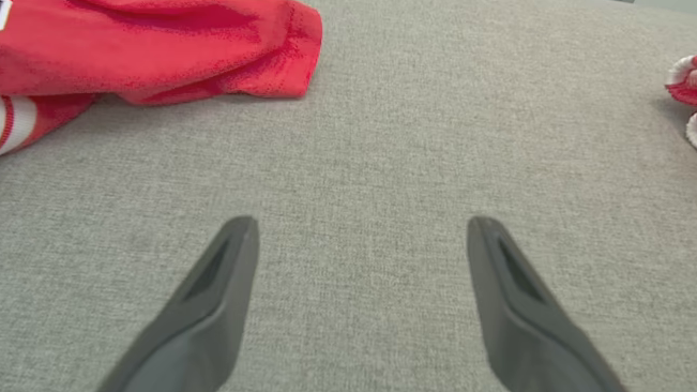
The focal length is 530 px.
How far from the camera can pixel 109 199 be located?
0.204 m

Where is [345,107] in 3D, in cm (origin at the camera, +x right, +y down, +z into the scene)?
(-0.1, -4.4, 25.9)

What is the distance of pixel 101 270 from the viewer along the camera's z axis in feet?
0.600

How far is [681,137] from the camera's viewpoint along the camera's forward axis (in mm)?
274

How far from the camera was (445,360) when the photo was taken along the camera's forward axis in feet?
0.577

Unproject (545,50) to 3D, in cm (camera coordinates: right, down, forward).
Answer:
(12.4, -9.1, 32.9)

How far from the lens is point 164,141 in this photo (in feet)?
0.750

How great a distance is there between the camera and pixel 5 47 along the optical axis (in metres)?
0.187

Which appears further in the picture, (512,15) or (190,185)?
(512,15)

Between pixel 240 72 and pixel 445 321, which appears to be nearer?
pixel 445 321

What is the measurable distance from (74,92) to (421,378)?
17.2 centimetres

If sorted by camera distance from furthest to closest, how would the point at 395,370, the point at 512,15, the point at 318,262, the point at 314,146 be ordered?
the point at 512,15 > the point at 314,146 > the point at 318,262 > the point at 395,370

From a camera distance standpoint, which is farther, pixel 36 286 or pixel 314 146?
pixel 314 146

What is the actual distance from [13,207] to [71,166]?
0.027 meters

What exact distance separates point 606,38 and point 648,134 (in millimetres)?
116

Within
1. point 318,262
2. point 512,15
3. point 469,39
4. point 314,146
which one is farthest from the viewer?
point 512,15

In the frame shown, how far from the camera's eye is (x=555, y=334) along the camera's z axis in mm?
75

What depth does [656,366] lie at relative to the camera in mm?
182

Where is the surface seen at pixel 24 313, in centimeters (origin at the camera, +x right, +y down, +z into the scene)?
(-10.7, 3.9, 16.9)

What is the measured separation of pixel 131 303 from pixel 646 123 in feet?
0.878

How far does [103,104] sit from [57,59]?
0.145ft

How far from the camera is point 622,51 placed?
34.1 centimetres

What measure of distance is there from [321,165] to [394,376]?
0.097 metres
